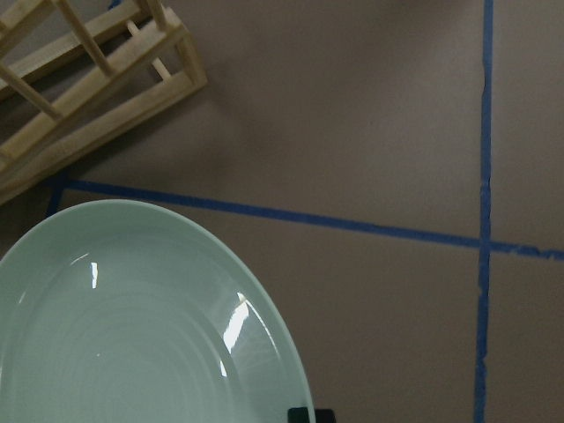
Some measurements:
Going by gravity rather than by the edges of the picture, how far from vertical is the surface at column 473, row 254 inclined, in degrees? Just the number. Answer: 90
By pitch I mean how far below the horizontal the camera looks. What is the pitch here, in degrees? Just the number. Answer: 77
